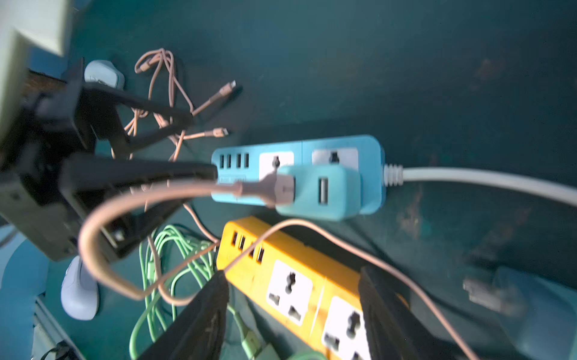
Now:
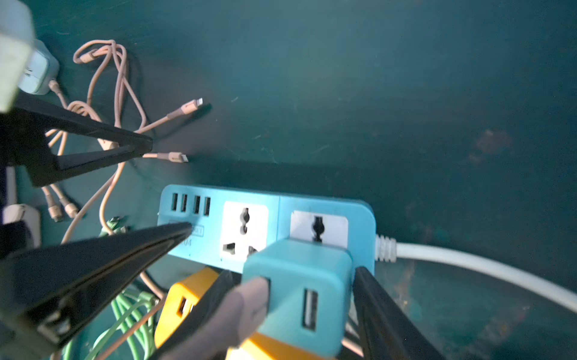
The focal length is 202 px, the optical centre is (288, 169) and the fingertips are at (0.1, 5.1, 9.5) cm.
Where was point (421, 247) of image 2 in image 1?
[425, 169]
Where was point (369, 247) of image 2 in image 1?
[377, 168]
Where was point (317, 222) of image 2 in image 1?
[333, 157]
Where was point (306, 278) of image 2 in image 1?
[319, 170]
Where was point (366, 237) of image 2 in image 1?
[373, 161]
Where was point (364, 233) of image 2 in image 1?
[371, 158]
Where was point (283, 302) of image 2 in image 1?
[304, 190]
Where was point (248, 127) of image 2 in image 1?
[273, 98]
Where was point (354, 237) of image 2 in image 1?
[363, 162]
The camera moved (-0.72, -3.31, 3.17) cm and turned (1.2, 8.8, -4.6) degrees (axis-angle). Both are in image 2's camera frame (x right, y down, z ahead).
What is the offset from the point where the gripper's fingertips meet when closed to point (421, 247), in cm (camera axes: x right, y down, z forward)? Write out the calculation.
In image 1: (425, 169)
Lens distortion: small, but non-square pixels can throw off triangulation
Depth ≈ 11.9 cm
Right of the camera ≈ 7.8 cm
Down from the camera ≈ 4.3 cm
From the fingertips = (right, down, depth) - fingertips = (7.8, 4.3, 11.9) - (0.1, 5.1, 9.5) = (7.7, -0.8, 2.4) cm
Would the fingertips close on that exact spot? no
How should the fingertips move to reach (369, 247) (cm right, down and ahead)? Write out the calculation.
In image 1: (377, 168)
Lens distortion: small
Without the rotation = (377, 168) rotated by (-1.2, -8.8, 4.6) degrees = (342, 178)
Parallax in y = 178 - 247 = -69 px
Pixels from centre = 178 - 169 = 9 px
Depth = (focal length * move down - pixels from centre * move ahead) / parallax = (202 * (-3.31) - 9 * 3.17) / (-69) = (-668.62 - 28.53) / (-69) = -697.15 / (-69) = 10.1 cm
Right of the camera ≈ 4.0 cm
Down from the camera ≈ 3.6 cm
From the fingertips = (right, down, depth) - fingertips = (4.0, 3.6, 10.1) - (0.1, 5.1, 9.5) = (3.9, -1.5, 0.6) cm
Would the fingertips close on that exact spot? maybe
